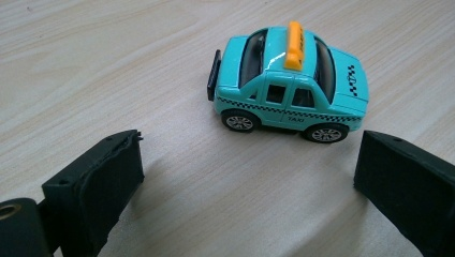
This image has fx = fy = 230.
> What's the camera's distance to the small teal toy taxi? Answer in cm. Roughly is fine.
Approx. 9 centimeters
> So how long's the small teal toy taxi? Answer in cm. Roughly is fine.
Approx. 7 centimeters
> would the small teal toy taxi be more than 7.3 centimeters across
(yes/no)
No
